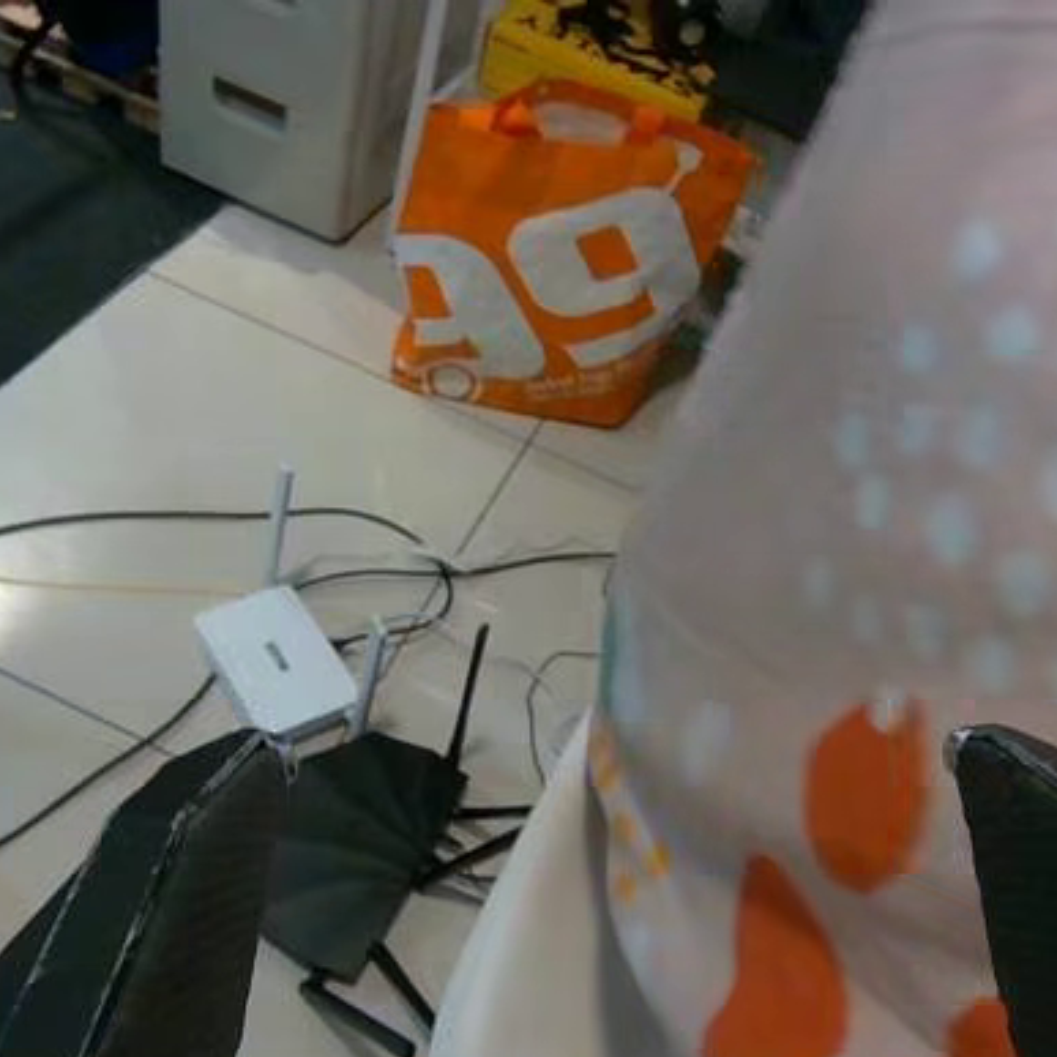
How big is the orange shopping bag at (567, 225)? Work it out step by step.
Physical span ≈ 34.8 cm
Endpoints: (519, 412), (603, 92)
Span in the image = √((603 - 519)² + (412 - 92)²) = 331 px
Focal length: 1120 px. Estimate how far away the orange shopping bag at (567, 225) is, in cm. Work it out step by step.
Depth = focal length × physical span / span in the image = 1120 × 34.8 / 331 = 117.8 cm
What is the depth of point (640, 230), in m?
1.161
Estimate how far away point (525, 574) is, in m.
1.173
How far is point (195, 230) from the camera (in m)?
1.370
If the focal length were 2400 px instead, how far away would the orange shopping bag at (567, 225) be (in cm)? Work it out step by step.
Depth = focal length × physical span / span in the image = 2400 × 34.8 / 331 = 252.3 cm
